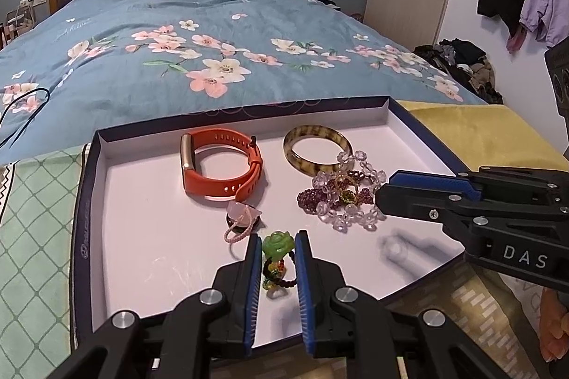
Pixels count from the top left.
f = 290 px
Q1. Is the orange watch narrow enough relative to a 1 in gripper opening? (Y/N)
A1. N

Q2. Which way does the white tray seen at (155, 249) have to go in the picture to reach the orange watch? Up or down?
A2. Up

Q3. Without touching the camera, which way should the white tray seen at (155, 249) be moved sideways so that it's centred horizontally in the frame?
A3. Right

